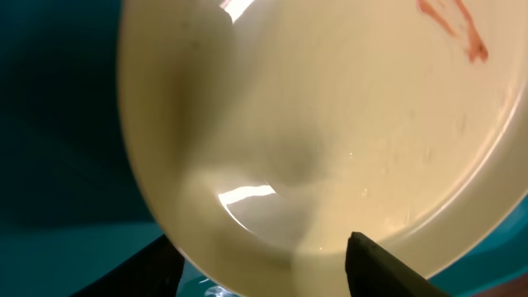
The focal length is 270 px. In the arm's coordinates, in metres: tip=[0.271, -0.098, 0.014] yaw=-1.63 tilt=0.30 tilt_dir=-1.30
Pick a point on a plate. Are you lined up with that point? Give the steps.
Plate: at (330, 124)
Spot straight below the gripper: (252, 217)
Offset right in the image ≈ 0.032 m
Offset up in the image ≈ 0.037 m
Image right, in the arm's axes = (cos(yaw), sin(yaw)) = (cos(-1.63), sin(-1.63)) = (-0.059, -0.998)
Image up, in the arm's axes = (-sin(yaw), cos(yaw)) = (0.998, -0.059)
Move = offset right × image right + offset up × image up = 0.032 × (-0.059, -0.998) + 0.037 × (0.998, -0.059) = (0.035, -0.034) m
New position = tip + move = (0.271, -0.098) + (0.035, -0.034) = (0.306, -0.132) m
Distance to move = √(0.035² + (-0.034)²) = 0.049 m
Lined up (within 0.02 m)? 0.049 ≥ 0.02, so no
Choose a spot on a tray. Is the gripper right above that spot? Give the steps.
Tray: at (49, 124)
Spot straight below the gripper: (252, 217)
Offset right in the image ≈ -0.062 m
Offset up in the image ≈ 0.043 m
Image right, in the arm's axes = (cos(yaw), sin(yaw)) = (cos(-1.63), sin(-1.63)) = (-0.059, -0.998)
Image up, in the arm's axes = (-sin(yaw), cos(yaw)) = (0.998, -0.059)
Move = offset right × image right + offset up × image up = -0.062 × (-0.059, -0.998) + 0.043 × (0.998, -0.059) = (0.047, 0.059) m
New position = tip + move = (0.271, -0.098) + (0.047, 0.059) = (0.318, -0.039) m
Distance to move = √(0.047² + 0.059²) = 0.075 m
Lined up (within 0.02 m)? 0.075 ≥ 0.02, so no
